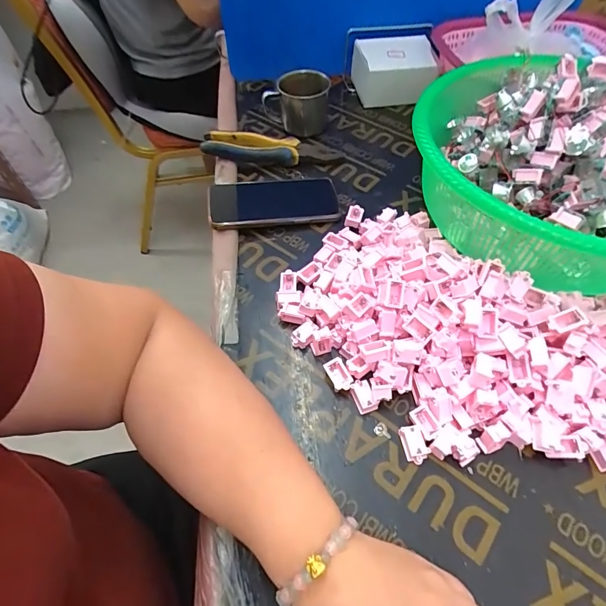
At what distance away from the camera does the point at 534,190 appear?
0.42m

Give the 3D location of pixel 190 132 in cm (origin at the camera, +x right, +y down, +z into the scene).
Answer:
(-29.8, -45.3, 101.7)

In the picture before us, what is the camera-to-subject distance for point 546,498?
1.014 feet

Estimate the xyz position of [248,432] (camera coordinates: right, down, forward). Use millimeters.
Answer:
(-39, 93, 275)

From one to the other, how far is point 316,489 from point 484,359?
17.9 centimetres

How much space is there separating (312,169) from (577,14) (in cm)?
58.9

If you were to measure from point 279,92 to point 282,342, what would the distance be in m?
0.37

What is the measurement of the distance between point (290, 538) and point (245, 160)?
1.506 feet

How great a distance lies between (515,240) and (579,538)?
279 mm

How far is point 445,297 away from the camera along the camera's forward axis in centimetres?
35.5

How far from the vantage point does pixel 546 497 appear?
1.015 ft

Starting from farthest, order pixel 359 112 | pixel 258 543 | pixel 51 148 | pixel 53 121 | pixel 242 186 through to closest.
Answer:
pixel 53 121 → pixel 51 148 → pixel 359 112 → pixel 242 186 → pixel 258 543

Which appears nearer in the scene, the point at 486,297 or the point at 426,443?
the point at 426,443

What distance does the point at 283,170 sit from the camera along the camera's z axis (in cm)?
54.0

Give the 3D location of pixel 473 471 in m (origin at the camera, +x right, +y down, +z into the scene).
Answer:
(0.143, 0.141, 0.321)

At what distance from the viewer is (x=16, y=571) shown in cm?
19.8

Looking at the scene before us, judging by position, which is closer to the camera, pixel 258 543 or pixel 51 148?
pixel 258 543

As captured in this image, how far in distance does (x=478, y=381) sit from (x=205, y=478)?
0.749 ft

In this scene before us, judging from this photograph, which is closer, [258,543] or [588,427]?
[258,543]

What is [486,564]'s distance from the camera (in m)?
0.28

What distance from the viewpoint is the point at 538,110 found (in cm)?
41.3

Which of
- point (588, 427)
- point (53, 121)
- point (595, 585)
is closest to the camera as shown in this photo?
point (595, 585)

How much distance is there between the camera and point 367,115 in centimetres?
61.1
